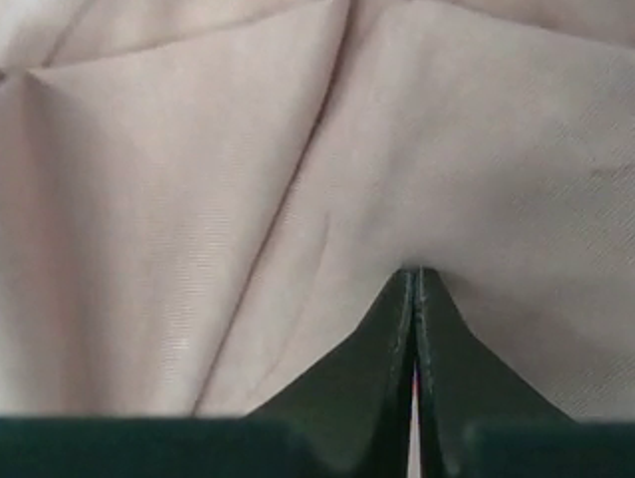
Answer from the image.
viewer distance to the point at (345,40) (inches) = 5.8
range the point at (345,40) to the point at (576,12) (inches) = 1.7
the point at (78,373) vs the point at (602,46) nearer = point at (602,46)
